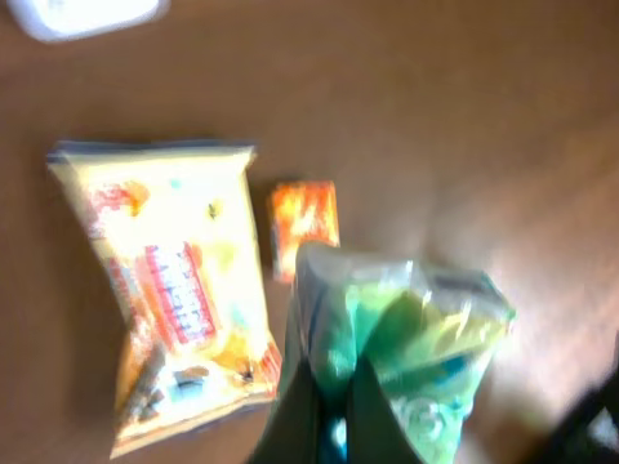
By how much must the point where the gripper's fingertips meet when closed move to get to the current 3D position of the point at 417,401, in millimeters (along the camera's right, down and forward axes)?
(20, 6, 1)

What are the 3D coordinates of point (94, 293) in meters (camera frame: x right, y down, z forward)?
(-0.161, 0.046, 0.325)

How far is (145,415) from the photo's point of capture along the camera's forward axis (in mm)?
294

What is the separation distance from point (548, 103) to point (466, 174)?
172 mm

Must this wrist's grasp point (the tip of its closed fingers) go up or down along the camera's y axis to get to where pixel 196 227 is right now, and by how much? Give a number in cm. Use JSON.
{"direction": "up", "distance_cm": 3.7}

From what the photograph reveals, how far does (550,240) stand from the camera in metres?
0.51

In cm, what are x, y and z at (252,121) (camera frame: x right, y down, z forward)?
(-5.0, -9.7, 37.2)

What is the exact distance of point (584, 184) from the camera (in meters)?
0.54

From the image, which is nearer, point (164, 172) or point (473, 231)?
point (164, 172)

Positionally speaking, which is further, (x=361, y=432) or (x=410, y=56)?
(x=410, y=56)

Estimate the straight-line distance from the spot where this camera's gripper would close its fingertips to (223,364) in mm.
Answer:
238

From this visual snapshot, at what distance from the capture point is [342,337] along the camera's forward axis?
0.08 metres

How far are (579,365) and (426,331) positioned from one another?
56.3cm

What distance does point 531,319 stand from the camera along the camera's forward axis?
0.49 metres

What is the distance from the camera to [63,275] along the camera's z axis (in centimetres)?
31.8

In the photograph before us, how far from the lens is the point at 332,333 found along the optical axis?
0.276ft

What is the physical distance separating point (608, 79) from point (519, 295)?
0.35 meters

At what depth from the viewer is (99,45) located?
331 mm

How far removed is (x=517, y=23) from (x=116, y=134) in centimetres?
47.4

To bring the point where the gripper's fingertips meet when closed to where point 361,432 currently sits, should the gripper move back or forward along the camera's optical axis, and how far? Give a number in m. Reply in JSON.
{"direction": "back", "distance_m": 0.033}

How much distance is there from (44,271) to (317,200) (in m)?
0.21

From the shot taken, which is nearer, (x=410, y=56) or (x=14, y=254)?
(x=14, y=254)

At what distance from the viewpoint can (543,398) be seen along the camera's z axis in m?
0.50

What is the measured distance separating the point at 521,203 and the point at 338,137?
25.1 centimetres

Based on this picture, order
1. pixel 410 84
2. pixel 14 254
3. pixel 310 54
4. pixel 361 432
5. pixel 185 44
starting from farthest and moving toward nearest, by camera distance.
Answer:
pixel 410 84 > pixel 310 54 > pixel 185 44 > pixel 14 254 > pixel 361 432

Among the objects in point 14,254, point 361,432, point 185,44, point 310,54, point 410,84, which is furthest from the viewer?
point 410,84

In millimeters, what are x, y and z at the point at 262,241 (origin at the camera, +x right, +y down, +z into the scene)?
(-41, 8, 372)
